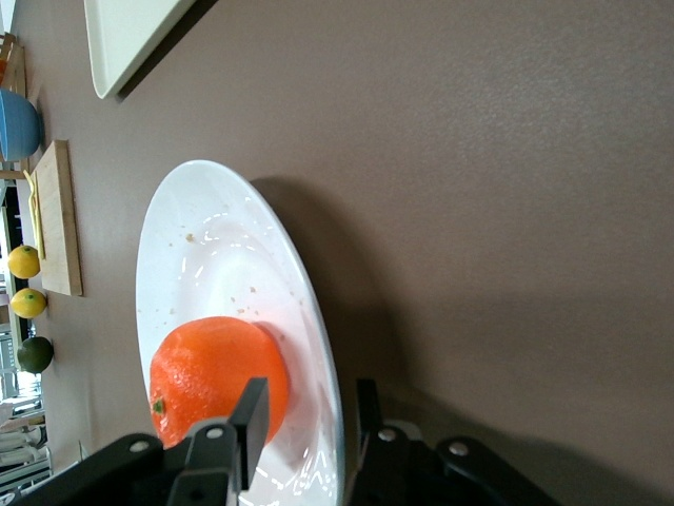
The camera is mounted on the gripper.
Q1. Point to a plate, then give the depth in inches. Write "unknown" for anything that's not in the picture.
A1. 210,264, 10 inches

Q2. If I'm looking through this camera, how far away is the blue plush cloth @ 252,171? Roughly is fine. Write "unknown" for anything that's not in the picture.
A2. unknown

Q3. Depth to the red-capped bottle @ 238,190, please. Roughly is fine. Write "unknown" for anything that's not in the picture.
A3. unknown

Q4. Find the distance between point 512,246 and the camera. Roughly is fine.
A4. roughly 5 inches

